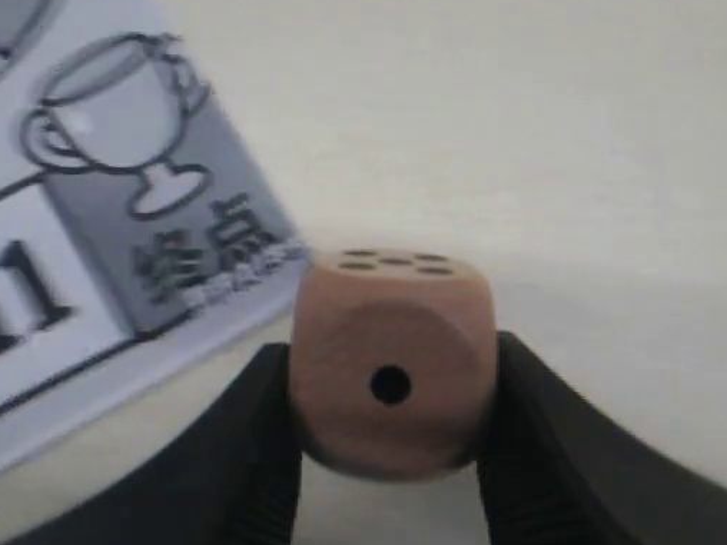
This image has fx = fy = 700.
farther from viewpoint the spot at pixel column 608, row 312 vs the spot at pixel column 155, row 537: The spot at pixel column 608, row 312
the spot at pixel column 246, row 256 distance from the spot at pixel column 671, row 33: 5 inches
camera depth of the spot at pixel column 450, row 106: 7 inches
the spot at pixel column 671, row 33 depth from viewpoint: 7 inches
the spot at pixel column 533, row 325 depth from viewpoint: 7 inches
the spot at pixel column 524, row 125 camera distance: 7 inches
